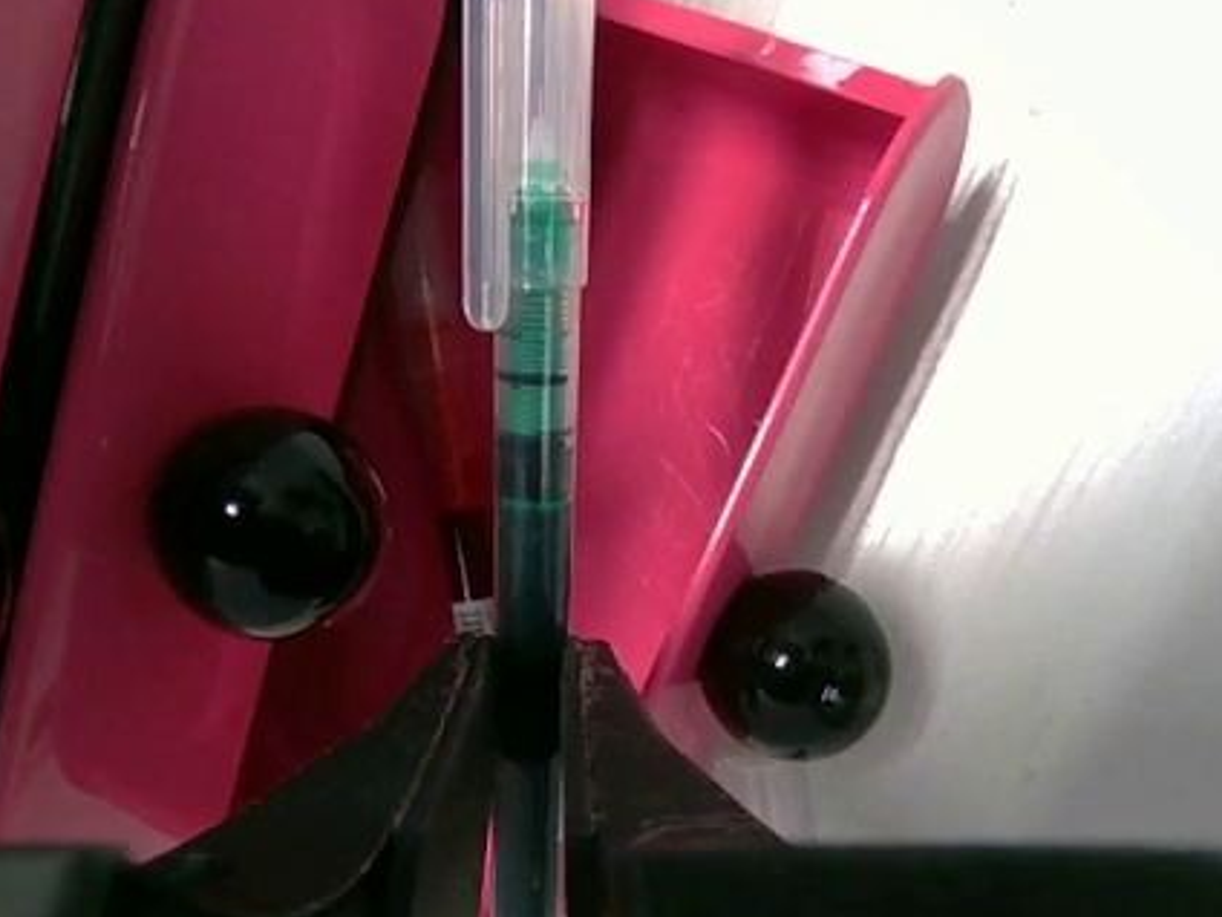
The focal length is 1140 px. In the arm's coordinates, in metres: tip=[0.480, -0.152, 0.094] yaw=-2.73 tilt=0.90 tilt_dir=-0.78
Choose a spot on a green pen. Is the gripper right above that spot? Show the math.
Green pen: at (531, 457)
Spot straight below the gripper: (528, 666)
Offset right in the picture ≈ 0.006 m
Offset up in the picture ≈ 0.027 m
Picture right, in the arm's axes = (cos(yaw), sin(yaw)) = (cos(-2.73), sin(-2.73)) = (-0.916, -0.400)
Picture up, in the arm's axes = (-sin(yaw), cos(yaw)) = (0.400, -0.916)
Move = offset right × picture right + offset up × picture up = 0.006 × (-0.916, -0.400) + 0.027 × (0.400, -0.916) = (0.005, -0.027) m
New position = tip + move = (0.480, -0.152) + (0.005, -0.027) = (0.485, -0.179) m
Distance to move = √(0.005² + (-0.027)²) = 0.027 m
Lined up (within 0.02 m)? 0.027 ≥ 0.02, so no
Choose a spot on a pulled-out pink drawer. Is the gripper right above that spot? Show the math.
Pulled-out pink drawer: at (779, 269)
Spot straight below the gripper: (528, 666)
Offset right in the picture ≈ 0.015 m
Offset up in the picture ≈ 0.060 m
Picture right, in the arm's axes = (cos(yaw), sin(yaw)) = (cos(-2.73), sin(-2.73)) = (-0.916, -0.400)
Picture up, in the arm's axes = (-sin(yaw), cos(yaw)) = (0.400, -0.916)
Move = offset right × picture right + offset up × picture up = 0.015 × (-0.916, -0.400) + 0.060 × (0.400, -0.916) = (0.010, -0.061) m
New position = tip + move = (0.480, -0.152) + (0.010, -0.061) = (0.490, -0.213) m
Distance to move = √(0.010² + (-0.061)²) = 0.062 m
Lined up (within 0.02 m)? 0.062 ≥ 0.02, so no
